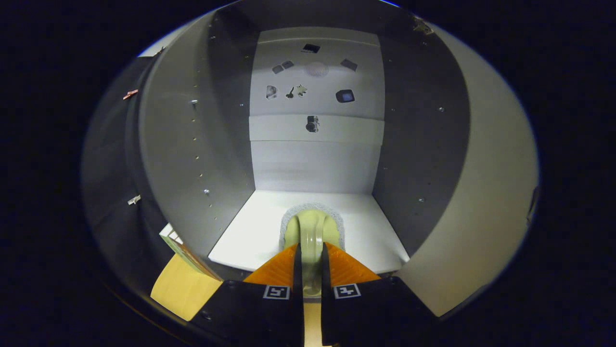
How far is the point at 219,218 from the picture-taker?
0.872 ft

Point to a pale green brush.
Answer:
[312,231]

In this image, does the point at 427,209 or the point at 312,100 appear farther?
the point at 312,100

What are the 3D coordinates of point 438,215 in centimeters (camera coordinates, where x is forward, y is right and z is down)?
(16.8, 18.2, 5.8)

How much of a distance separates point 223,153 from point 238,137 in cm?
7.7

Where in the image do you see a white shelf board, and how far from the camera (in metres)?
[288, 129], 0.384 metres

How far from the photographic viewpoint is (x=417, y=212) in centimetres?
22.4

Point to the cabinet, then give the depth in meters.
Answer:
(313, 159), 0.419 meters

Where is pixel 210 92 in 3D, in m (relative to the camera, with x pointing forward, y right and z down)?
(0.185, -0.174, -0.170)

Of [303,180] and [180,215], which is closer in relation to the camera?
[180,215]

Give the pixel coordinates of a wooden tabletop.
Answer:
[180,286]

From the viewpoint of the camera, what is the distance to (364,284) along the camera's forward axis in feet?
0.208

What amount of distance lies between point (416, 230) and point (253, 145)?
0.443m

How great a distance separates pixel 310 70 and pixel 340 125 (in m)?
0.192

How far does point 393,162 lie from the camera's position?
32.5 cm

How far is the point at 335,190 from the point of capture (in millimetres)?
458

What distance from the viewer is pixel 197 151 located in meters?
0.195

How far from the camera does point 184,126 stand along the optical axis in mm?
153

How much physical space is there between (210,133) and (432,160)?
0.368 m

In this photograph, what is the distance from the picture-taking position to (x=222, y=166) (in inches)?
10.89
